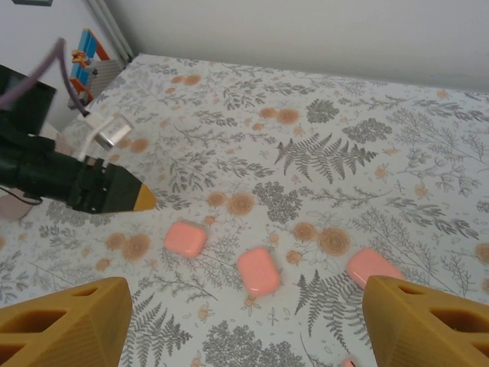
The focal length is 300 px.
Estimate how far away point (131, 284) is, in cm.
42.6
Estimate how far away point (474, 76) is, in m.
0.505
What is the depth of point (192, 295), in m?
0.397
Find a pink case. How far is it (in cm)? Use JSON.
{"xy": [367, 263], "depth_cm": 35.1}
